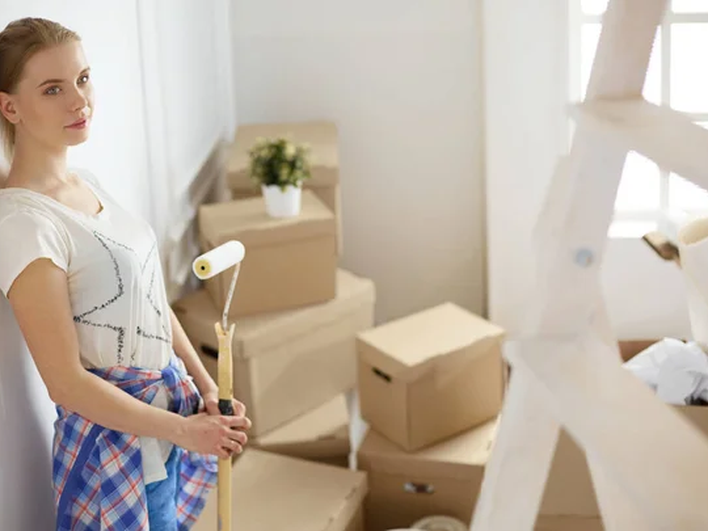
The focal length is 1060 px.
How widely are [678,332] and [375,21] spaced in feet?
4.47

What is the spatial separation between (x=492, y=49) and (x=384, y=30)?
0.40 m

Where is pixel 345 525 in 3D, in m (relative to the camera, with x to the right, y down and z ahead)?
(-0.02, 0.58, 2.36)

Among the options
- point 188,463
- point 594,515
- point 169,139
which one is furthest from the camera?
point 169,139

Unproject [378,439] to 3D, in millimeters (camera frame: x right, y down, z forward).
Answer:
(61, 437, 2660)

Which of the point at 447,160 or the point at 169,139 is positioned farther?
the point at 447,160

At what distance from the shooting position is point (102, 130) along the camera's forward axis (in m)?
2.27

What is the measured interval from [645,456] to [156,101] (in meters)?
1.93

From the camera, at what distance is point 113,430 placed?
1.77 metres

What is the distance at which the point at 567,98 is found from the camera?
3192 millimetres

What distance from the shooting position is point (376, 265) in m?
3.62

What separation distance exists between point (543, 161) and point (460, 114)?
0.38m

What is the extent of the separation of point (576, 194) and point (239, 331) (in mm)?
1585

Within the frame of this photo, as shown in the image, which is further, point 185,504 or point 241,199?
point 241,199

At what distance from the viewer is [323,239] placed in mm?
2771

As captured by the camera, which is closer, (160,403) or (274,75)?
(160,403)

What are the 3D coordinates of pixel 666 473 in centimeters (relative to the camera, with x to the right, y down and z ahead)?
(31, 21, 106)

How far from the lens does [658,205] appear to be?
331 centimetres

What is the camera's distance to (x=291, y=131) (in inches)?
129

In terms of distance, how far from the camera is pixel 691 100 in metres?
3.24

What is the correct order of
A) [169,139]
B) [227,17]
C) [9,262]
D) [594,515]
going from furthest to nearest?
[227,17] > [169,139] > [594,515] > [9,262]

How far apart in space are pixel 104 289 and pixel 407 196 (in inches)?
76.8

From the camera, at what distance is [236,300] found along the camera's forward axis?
8.90 feet
